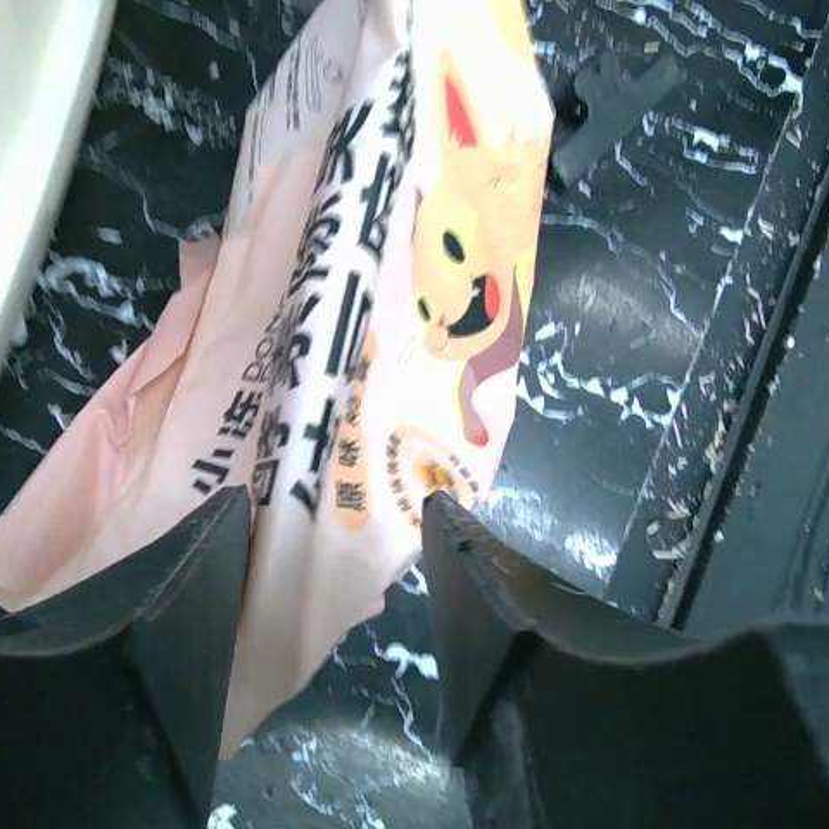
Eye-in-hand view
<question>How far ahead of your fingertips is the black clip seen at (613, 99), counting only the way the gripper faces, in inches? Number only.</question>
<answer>11.0</answer>
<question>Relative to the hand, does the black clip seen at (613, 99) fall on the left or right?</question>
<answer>right</answer>
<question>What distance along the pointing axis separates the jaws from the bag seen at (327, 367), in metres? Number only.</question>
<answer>0.025</answer>
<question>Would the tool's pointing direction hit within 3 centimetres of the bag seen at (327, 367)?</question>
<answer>yes</answer>
